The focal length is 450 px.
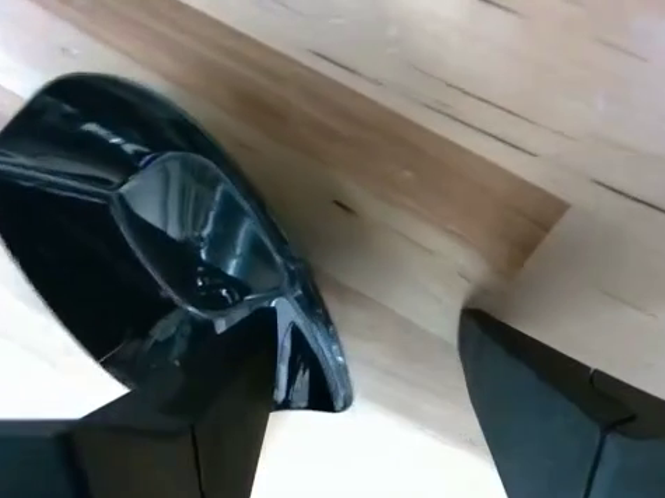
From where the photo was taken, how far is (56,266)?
0.120m

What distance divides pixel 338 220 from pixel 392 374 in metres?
0.045

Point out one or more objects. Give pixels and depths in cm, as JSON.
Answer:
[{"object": "glossy black leaf-shaped plate", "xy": [151, 251], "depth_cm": 10.9}]

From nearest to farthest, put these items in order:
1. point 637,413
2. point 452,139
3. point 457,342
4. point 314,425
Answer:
1. point 637,413
2. point 452,139
3. point 457,342
4. point 314,425

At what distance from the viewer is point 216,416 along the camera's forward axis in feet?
0.209

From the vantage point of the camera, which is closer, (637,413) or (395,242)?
(637,413)

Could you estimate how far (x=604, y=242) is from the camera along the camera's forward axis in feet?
0.283

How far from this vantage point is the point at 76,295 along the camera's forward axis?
0.122m

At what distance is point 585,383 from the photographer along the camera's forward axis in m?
0.069

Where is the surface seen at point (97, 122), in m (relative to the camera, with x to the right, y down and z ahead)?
(-0.049, -0.026, 0.095)

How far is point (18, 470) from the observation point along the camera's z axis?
0.035m

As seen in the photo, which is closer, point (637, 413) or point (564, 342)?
point (637, 413)

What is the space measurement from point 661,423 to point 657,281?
1.48 inches

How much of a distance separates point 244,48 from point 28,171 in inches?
2.32

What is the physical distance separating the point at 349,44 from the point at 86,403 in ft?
0.601

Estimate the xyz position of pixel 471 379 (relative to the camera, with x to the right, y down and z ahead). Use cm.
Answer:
(3.1, 2.9, 10.0)

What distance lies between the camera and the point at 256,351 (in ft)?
0.273

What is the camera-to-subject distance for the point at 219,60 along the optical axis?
0.099 metres
